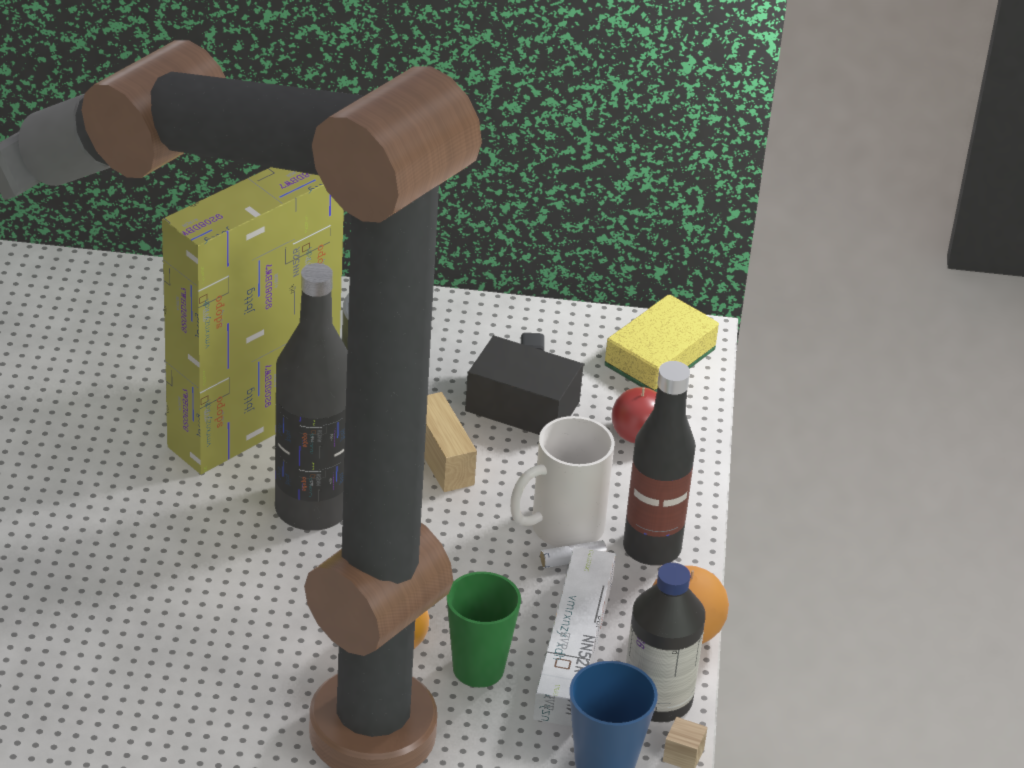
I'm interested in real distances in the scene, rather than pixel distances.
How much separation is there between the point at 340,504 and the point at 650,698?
429mm

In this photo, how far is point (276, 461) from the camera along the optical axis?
112.39 inches

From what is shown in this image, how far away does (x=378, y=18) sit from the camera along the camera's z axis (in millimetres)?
3113

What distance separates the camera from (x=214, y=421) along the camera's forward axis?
9.524 ft

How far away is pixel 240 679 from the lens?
8.921ft

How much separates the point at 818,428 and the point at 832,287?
0.344 m

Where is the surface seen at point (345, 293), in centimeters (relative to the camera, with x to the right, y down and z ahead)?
(-18.5, -10.1, 317.5)

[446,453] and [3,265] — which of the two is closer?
[446,453]

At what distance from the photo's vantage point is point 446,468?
291.5cm

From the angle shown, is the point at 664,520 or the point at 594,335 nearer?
the point at 664,520

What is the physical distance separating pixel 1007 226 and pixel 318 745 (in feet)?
7.116

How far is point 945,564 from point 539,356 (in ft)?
3.949

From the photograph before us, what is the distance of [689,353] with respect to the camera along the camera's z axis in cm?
309.2

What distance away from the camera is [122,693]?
2696mm

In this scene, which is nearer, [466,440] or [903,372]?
[466,440]

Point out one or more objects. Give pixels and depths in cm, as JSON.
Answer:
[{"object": "box", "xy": [574, 631], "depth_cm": 274.3}]

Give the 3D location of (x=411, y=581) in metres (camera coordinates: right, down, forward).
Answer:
(-0.088, 0.174, 2.515)

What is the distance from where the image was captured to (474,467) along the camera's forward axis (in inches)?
115.37
